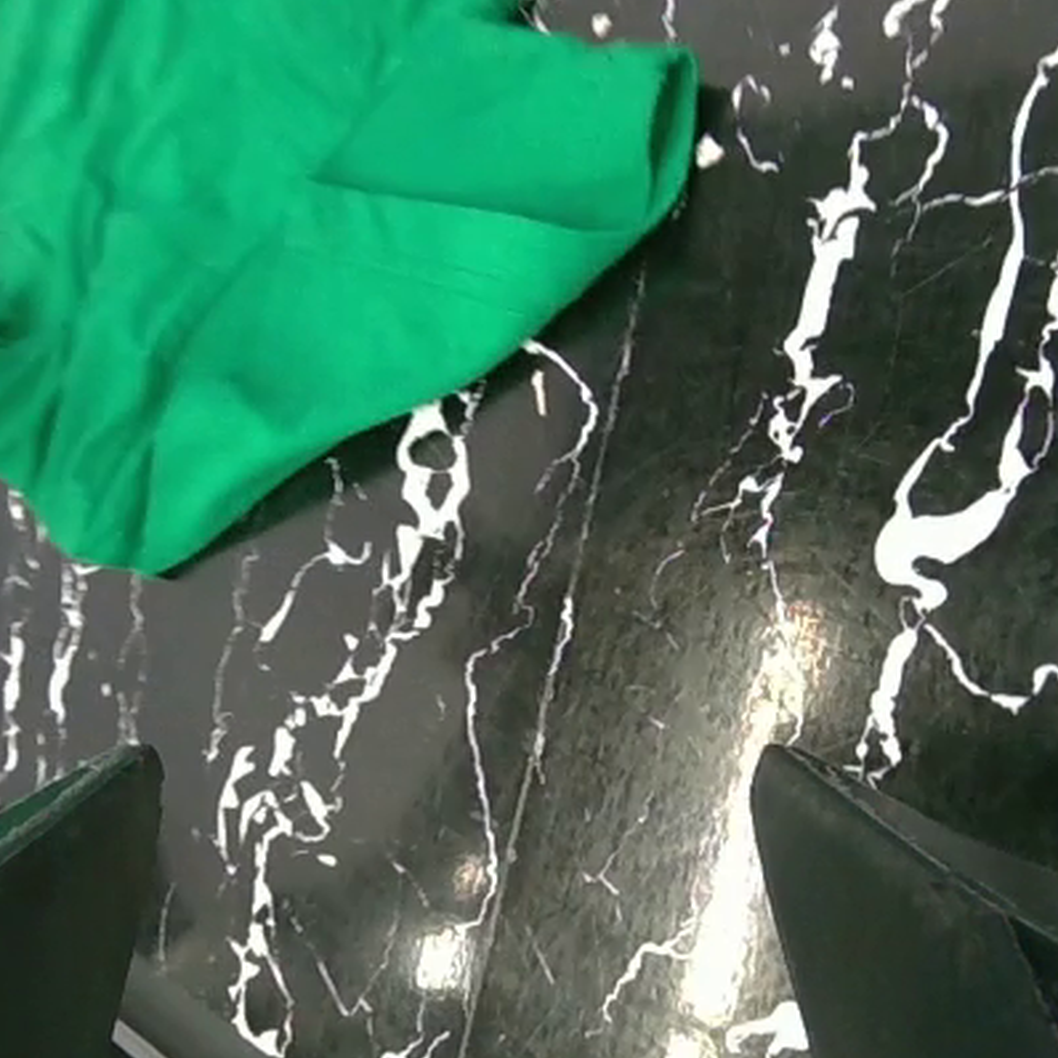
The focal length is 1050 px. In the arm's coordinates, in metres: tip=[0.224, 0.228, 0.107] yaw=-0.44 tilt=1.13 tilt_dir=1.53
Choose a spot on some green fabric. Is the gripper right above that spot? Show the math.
Green fabric: pixel (232, 227)
Spot straight below the gripper: (735, 766)
Error right in the image ≈ -0.149 m
Error up in the image ≈ 0.165 m
Image right, in the arm's axes = (cos(yaw), sin(yaw)) = (cos(-0.44), sin(-0.44)) = (0.905, -0.426)
Image up, in the arm's axes = (-sin(yaw), cos(yaw)) = (0.426, 0.905)
Move = error right * image right + error up * image up = -0.149 * (0.905, -0.426) + 0.165 * (0.426, 0.905) = (-0.065, 0.213) m
New position = tip + move = (0.224, 0.228) + (-0.065, 0.213) = (0.159, 0.441) m
Distance to move = sqrt((-0.065)^2 + 0.213^2) = 0.223 m
Lined up (within 0.02 m)? 0.223 >= 0.02, so no
